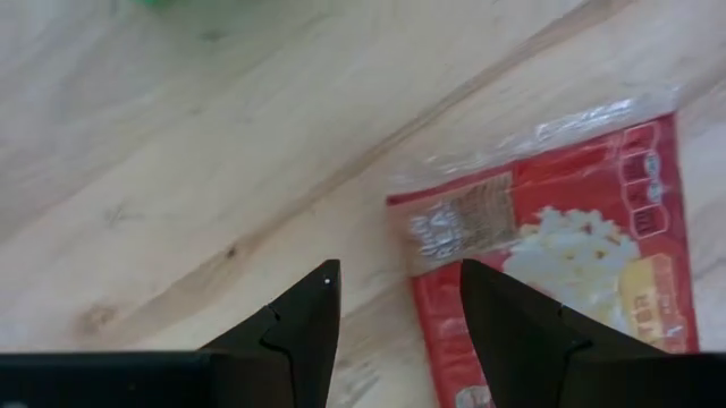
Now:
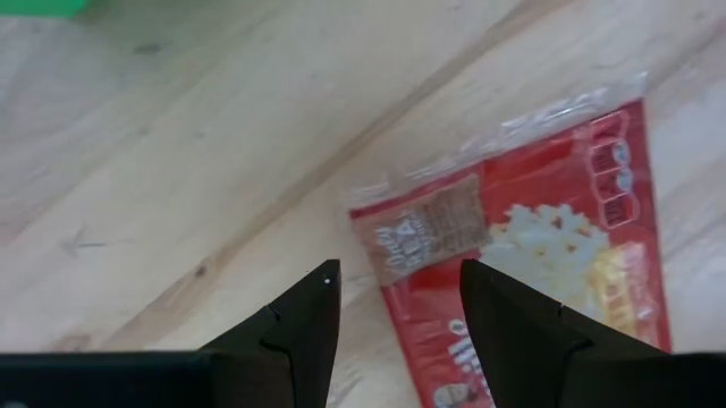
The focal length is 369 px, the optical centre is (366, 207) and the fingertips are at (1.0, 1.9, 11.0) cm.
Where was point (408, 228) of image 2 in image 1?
[442, 219]
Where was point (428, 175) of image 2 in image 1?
[464, 168]
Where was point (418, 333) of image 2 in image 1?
[442, 329]
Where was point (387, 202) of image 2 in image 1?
[425, 190]
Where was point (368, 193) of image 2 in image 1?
[407, 180]
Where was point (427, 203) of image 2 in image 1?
[461, 197]
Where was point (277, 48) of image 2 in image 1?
[328, 43]
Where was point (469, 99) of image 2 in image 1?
[503, 104]
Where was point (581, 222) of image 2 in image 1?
[611, 230]
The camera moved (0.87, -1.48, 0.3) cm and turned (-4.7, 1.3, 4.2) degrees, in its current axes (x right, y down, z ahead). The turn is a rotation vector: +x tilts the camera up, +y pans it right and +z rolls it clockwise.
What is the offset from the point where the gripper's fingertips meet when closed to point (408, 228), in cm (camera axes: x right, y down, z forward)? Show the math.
Match in image 1: (442, 219)
Lens distortion: small
With the camera's turn undone = (442, 219) rotated by (4.7, -1.3, -4.2) degrees = (433, 183)
Parallax in y = 183 - 228 = -45 px
Pixels from centre = 183 - 207 = -24 px
Depth = (focal length × move down - pixels from centre × move ahead) / parallax = (369 × (-1.48) - (-24) × 0.3) / (-45) = (-546.12 - (-7.2)) / (-45) = -538.92 / (-45) = 12.0 cm
Right of the camera = (x - centre x) × depth / focal length = (408 - 366) × 12.0 / 369 = 1.4 cm
Down from the camera = (y - centre y) × depth / focal length = (228 - 207) × 12.0 / 369 = 0.7 cm
Offset = (right, down, depth) - fingertips = (1.4, 0.7, 12.0) - (1.0, 1.9, 11.0) = (0.4, -1.2, 1.0) cm
Would the fingertips close on that exact spot? maybe
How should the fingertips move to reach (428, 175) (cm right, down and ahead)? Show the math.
Match in image 1: (464, 168)
Lens distortion: small
With the camera's turn undone = (464, 168) rotated by (4.7, -1.3, -4.2) degrees = (452, 131)
Parallax in y = 131 - 175 = -44 px
Pixels from centre = 131 - 207 = -76 px
Depth = (focal length × move down - pixels from centre × move ahead) / parallax = (369 × (-1.48) - (-76) × 0.3) / (-44) = (-546.12 - (-22.8)) / (-44) = -523.32 / (-44) = 11.9 cm
Right of the camera = (x - centre x) × depth / focal length = (428 - 366) × 11.9 / 369 = 2.0 cm
Down from the camera = (y - centre y) × depth / focal length = (175 - 207) × 11.9 / 369 = -1.0 cm
Offset = (right, down, depth) - fingertips = (2.0, -1.0, 11.9) - (1.0, 1.9, 11.0) = (1.0, -2.9, 0.9) cm
Would the fingertips close on that exact spot? no
